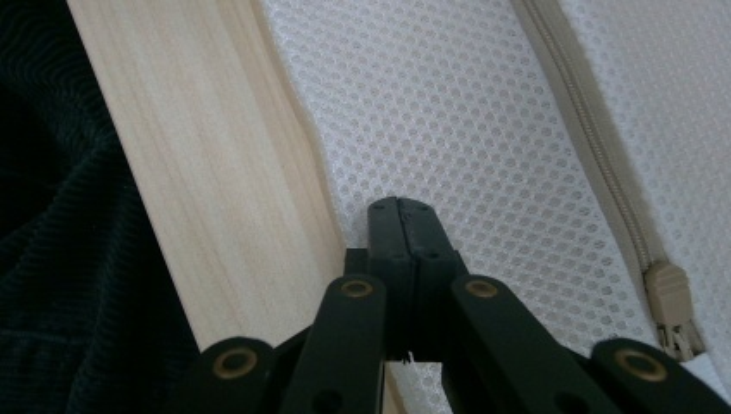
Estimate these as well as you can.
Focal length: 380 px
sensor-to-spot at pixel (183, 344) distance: 13.1cm
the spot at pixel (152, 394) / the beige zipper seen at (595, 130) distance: 16.2cm
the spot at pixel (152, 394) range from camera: 12.7cm
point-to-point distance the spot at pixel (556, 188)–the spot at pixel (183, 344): 12.9cm
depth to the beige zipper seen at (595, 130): 10.3cm
